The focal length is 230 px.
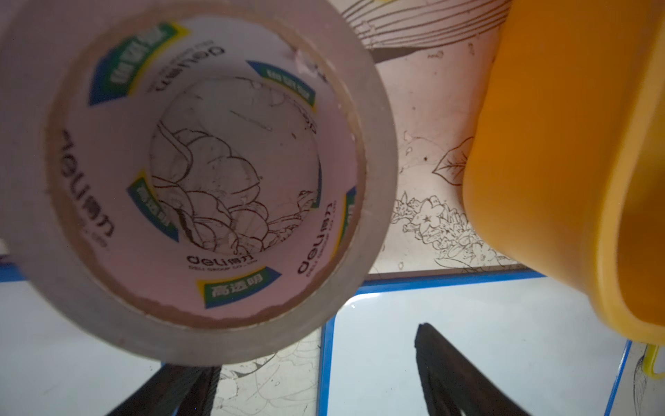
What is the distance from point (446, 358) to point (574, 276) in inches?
2.07

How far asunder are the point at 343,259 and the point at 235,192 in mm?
62

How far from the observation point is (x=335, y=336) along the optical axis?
5.42 inches

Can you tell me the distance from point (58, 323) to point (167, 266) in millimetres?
68

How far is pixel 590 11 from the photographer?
0.258ft

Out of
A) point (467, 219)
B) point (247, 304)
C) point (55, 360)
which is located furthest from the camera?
point (467, 219)

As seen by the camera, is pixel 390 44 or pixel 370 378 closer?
pixel 390 44

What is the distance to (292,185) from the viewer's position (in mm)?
116

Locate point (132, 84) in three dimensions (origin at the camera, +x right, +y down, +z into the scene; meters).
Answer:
(-0.054, -0.032, 0.067)

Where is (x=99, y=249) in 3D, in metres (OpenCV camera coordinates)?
(-0.059, 0.011, 0.062)

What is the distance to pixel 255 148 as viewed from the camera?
10.8 cm

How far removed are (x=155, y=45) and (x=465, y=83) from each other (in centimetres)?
14.4

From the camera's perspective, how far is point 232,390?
0.127m

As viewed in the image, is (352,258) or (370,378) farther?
(370,378)

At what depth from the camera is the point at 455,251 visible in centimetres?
15.0

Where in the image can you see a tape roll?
(108,201)

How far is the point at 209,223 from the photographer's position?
0.109 m

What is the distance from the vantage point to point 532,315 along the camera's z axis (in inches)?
7.11
